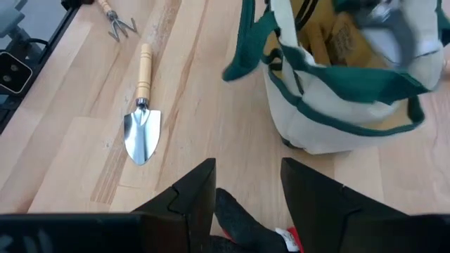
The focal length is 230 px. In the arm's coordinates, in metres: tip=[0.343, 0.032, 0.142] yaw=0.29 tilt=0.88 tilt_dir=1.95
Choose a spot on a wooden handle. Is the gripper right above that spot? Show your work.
Wooden handle: pixel (143, 91)
Spot straight below the gripper: (252, 216)
Gap right in the image ≈ -0.131 m
Gap up in the image ≈ 0.149 m
Image right, in the arm's axes = (cos(yaw), sin(yaw)) = (cos(0.29), sin(0.29)) = (0.958, 0.286)
Image up, in the arm's axes = (-sin(yaw), cos(yaw)) = (-0.286, 0.958)
Move = gap right × image right + gap up × image up = -0.131 × (0.958, 0.286) + 0.149 × (-0.286, 0.958) = (-0.168, 0.105) m
New position = tip + move = (0.343, 0.032) + (-0.168, 0.105) = (0.175, 0.137) m
Distance to move = √((-0.168)² + 0.105²) = 0.198 m
Lined up (within 0.02 m)? 0.198 ≥ 0.02, so no
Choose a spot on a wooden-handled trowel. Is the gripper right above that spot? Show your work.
Wooden-handled trowel: pixel (143, 120)
Spot straight below the gripper: (252, 216)
Gap right in the image ≈ -0.129 m
Gap up in the image ≈ 0.113 m
Image right, in the arm's axes = (cos(yaw), sin(yaw)) = (cos(0.29), sin(0.29)) = (0.958, 0.286)
Image up, in the arm's axes = (-sin(yaw), cos(yaw)) = (-0.286, 0.958)
Move = gap right × image right + gap up × image up = -0.129 × (0.958, 0.286) + 0.113 × (-0.286, 0.958) = (-0.156, 0.071) m
New position = tip + move = (0.343, 0.032) + (-0.156, 0.071) = (0.187, 0.103) m
Distance to move = √((-0.156)² + 0.071²) = 0.171 m
Lined up (within 0.02 m)? 0.171 ≥ 0.02, so no
